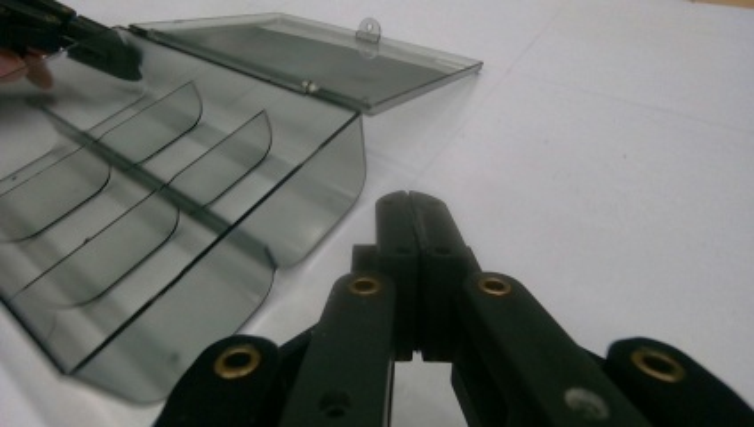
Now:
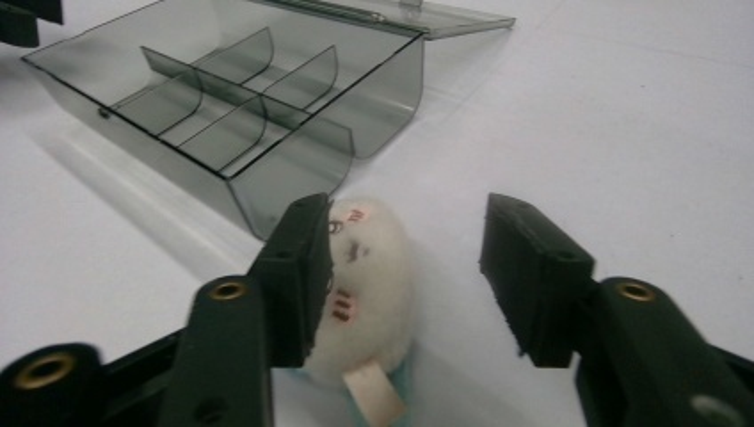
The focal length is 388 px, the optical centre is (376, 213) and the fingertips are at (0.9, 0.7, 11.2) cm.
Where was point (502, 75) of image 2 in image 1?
[465, 138]
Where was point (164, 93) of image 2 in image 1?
[72, 160]
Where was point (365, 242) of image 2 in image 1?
out of view
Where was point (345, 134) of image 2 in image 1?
[263, 252]
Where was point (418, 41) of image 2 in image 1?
[356, 123]
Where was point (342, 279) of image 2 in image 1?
out of view
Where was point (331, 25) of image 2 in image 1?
[261, 86]
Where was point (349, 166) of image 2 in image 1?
[271, 282]
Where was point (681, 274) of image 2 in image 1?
out of view
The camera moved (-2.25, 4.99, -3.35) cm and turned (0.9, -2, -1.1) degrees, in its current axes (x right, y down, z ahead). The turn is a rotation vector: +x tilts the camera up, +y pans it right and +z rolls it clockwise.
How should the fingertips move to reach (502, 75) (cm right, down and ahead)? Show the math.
Match in image 1: (465, 138)
Lens distortion: small
Corrected for the turn = (465, 138) rotated by (-0.9, 2, 1.1) degrees = (480, 146)
Parallax in y = 146 - 75 = 71 px
Pixels from centre = 146 - 213 = -67 px
Depth = (focal length * move down - pixels from centre * move ahead) / parallax = (388 * 4.99 - (-67) * (-3.35)) / 71 = (1936.12 - 224.45) / 71 = 1711.67 / 71 = 24.1 cm
Right of the camera = (x - centre x) * depth / focal length = (502 - 376) * 24.1 / 388 = 7.8 cm
Down from the camera = (y - centre y) * depth / focal length = (75 - 213) * 24.1 / 388 = -8.6 cm
From the fingertips = (right, down, depth) - fingertips = (7.8, -8.6, 24.1) - (0.9, 0.7, 11.2) = (6.9, -9.3, 12.9) cm
Would the fingertips close on that exact spot? no
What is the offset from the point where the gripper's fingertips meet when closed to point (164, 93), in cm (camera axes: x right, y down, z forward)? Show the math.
Match in image 1: (72, 160)
Lens distortion: small
Corrected for the turn = (72, 160) rotated by (-0.9, 2, 1.1) degrees = (95, 162)
Parallax in x = 95 - 164 = -69 px
Pixels from centre = 95 - 376 = -281 px
Depth = (focal length * move right - pixels from centre * move ahead) / parallax = (388 * (-2.25) - (-281) * (-3.35)) / (-69) = (-873 - 941.35) / (-69) = -1814.35 / (-69) = 26.3 cm
Right of the camera = (x - centre x) * depth / focal length = (164 - 376) * 26.3 / 388 = -14.4 cm
Down from the camera = (y - centre y) * depth / focal length = (93 - 213) * 26.3 / 388 = -8.1 cm
From the fingertips = (right, down, depth) - fingertips = (-14.4, -8.1, 26.3) - (0.9, 0.7, 11.2) = (-15.3, -8.8, 15.1) cm
Would the fingertips close on that exact spot? no
